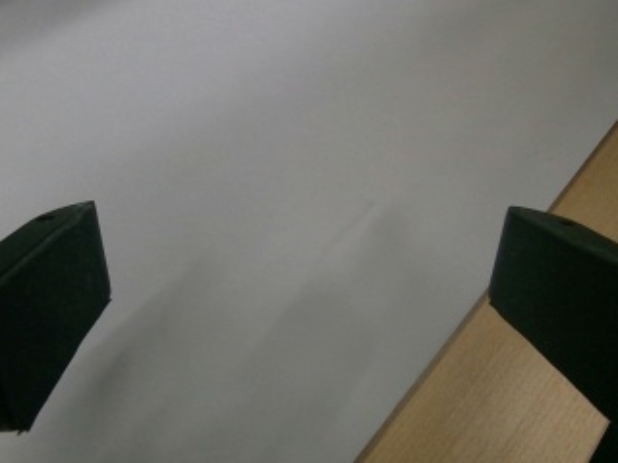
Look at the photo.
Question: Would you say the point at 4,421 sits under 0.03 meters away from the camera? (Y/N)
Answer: N

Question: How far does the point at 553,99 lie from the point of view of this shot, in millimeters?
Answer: Roughly 187 millimeters.

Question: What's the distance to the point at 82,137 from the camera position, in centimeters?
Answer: Looks like 13.9 centimeters.

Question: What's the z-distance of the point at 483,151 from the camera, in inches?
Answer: That's 6.5 inches.

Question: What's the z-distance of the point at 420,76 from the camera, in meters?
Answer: The point at 420,76 sits about 0.179 meters away.

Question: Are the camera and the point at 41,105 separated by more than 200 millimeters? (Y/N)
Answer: N

